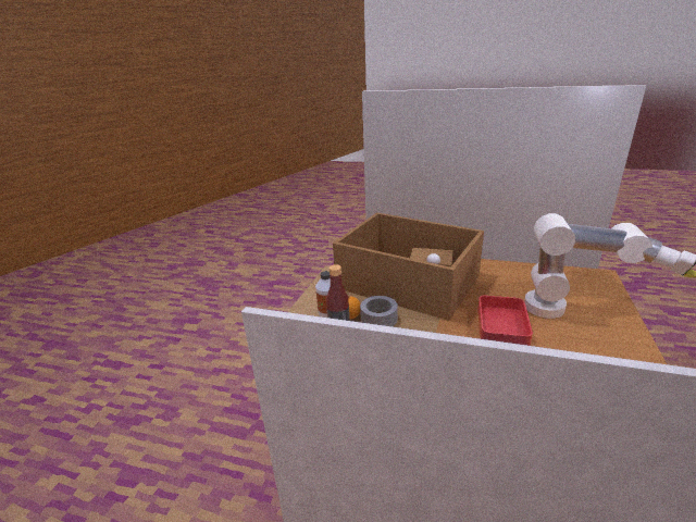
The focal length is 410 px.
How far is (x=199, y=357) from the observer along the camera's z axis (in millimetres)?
2260

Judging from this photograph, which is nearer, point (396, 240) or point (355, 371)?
point (355, 371)

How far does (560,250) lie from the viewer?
1105 mm

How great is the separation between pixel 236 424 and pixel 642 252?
166.7 centimetres

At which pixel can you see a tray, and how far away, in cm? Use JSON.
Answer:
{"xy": [504, 320], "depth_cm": 119.7}

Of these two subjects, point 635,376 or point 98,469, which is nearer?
point 635,376

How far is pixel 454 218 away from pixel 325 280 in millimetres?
760

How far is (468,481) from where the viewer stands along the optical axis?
2.999 ft

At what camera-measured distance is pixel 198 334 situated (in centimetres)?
244.4

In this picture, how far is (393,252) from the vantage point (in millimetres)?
1571

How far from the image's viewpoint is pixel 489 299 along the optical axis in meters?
1.249

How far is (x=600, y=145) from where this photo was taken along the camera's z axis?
1452 mm

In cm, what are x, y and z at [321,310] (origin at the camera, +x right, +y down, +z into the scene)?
(-8.1, 15.0, 124.8)

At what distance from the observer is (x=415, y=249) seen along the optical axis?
4.680 ft

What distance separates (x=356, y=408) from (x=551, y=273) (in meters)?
0.670

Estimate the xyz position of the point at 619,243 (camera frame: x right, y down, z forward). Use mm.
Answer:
(753, -50, 1145)

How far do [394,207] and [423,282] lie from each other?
0.650 metres

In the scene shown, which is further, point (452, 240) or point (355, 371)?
point (452, 240)
